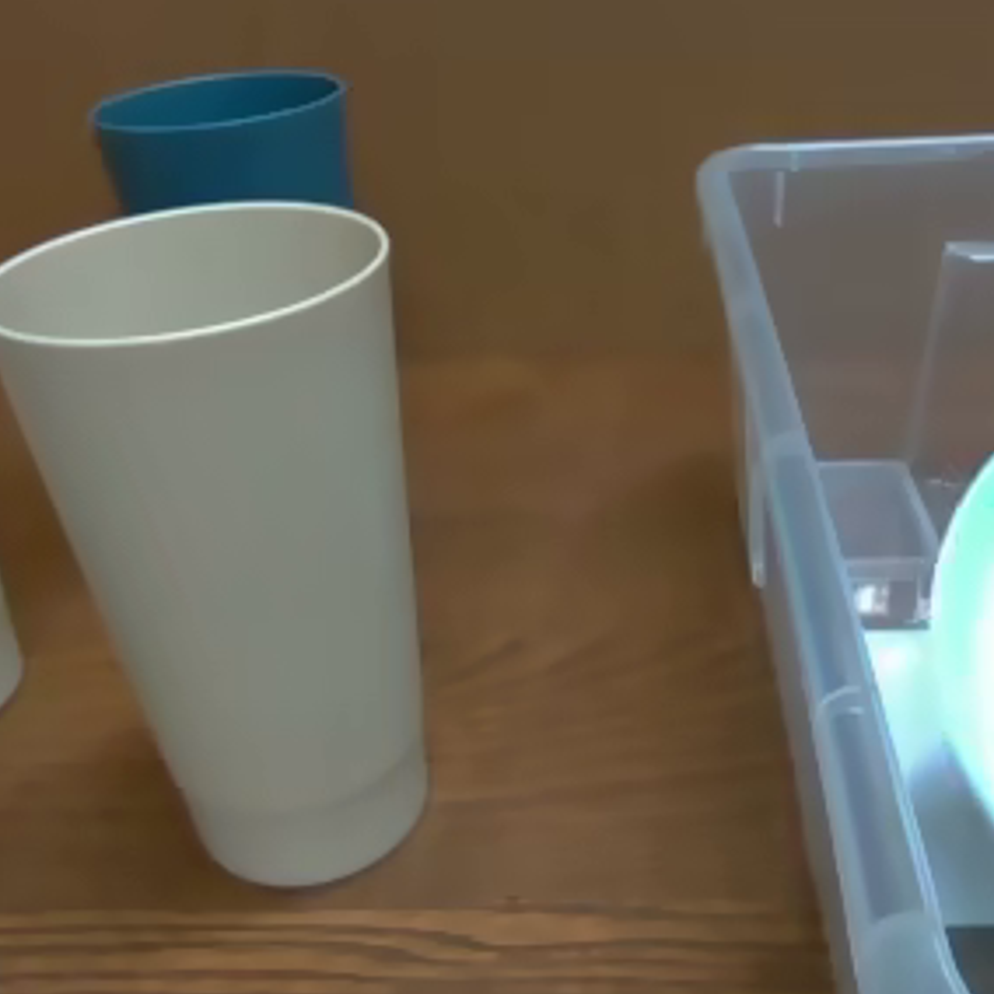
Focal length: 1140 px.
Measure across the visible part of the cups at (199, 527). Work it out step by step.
Actual size ≈ 17.3 cm
Edge pixels: (177, 213), (224, 866)
Size in pixels = √((224 - 177)² + (866 - 213)²) = 655 px
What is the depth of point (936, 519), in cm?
44.3
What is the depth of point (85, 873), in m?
0.325
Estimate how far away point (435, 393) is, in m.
0.581
